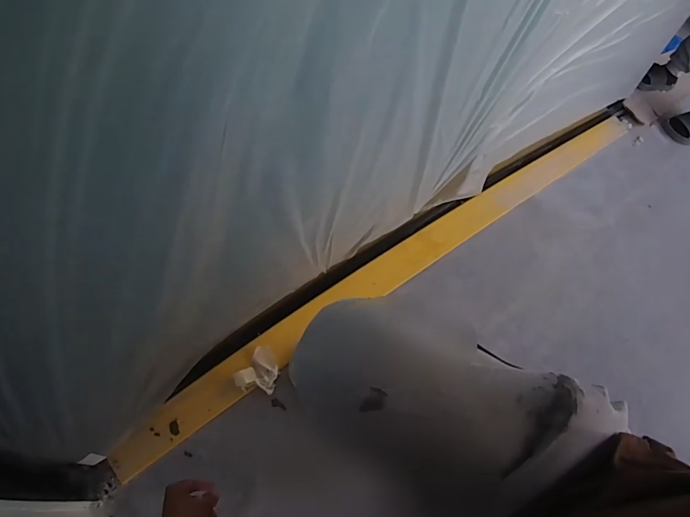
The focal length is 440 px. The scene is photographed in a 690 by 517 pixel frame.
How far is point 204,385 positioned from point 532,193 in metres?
0.844

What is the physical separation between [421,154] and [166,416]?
2.024 ft

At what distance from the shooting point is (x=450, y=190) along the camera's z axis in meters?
0.815

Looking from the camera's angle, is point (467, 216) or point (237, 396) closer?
point (237, 396)

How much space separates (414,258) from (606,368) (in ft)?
1.530

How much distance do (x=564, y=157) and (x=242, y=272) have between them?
929 millimetres

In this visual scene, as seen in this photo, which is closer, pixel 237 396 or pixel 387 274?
pixel 237 396

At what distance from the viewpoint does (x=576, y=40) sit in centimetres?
60.0

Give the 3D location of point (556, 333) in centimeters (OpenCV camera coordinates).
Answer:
(42.7, 15.5, 81.0)

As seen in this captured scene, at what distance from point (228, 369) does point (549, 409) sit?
21.99 inches

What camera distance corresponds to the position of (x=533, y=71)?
630 millimetres

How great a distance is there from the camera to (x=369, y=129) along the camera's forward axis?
1.670ft

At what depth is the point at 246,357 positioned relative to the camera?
2.459ft

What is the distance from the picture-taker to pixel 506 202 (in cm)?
97.6

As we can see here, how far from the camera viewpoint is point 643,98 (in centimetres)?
122.8

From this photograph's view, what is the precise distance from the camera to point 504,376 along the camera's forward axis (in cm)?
34.2

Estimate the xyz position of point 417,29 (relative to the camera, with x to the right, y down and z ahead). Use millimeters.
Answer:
(61, -233, 401)

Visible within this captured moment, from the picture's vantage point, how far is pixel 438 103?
1.802 ft

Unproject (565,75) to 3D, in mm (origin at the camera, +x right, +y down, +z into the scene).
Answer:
(401, -360, 710)

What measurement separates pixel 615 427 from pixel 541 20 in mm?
530
